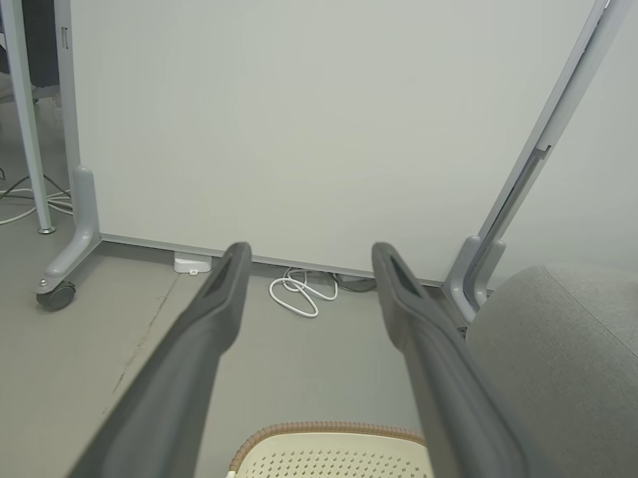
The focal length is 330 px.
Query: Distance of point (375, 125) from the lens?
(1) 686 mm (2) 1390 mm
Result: 1
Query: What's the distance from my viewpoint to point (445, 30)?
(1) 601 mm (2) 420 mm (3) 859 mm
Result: 1
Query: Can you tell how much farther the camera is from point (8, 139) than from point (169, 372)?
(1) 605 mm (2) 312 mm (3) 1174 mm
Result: 3
